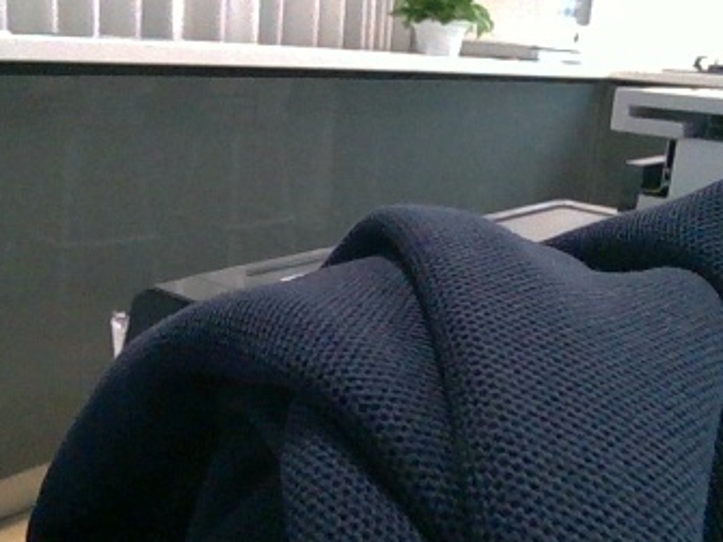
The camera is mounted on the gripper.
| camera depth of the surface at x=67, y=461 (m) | 0.113 |
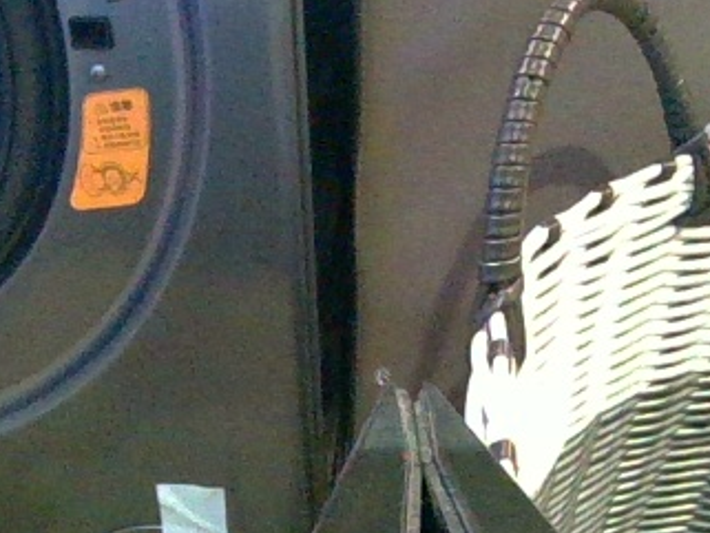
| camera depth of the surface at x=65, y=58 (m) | 0.388 |
